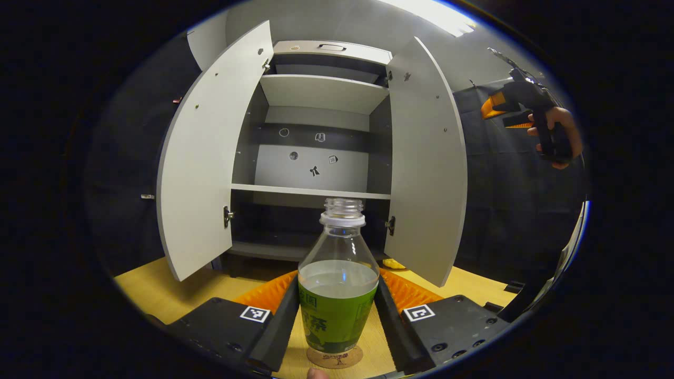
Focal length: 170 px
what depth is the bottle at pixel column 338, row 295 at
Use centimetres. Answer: Around 9.1 centimetres.
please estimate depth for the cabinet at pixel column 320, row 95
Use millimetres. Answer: It's roughly 589 millimetres from the lens.
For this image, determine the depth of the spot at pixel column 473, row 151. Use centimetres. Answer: 85.7 centimetres from the camera.
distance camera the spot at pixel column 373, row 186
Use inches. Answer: The depth is 26.2 inches.
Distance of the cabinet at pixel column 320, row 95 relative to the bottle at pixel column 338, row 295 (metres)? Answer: The distance is about 0.733 metres.
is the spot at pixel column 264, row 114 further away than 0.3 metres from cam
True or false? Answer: True.
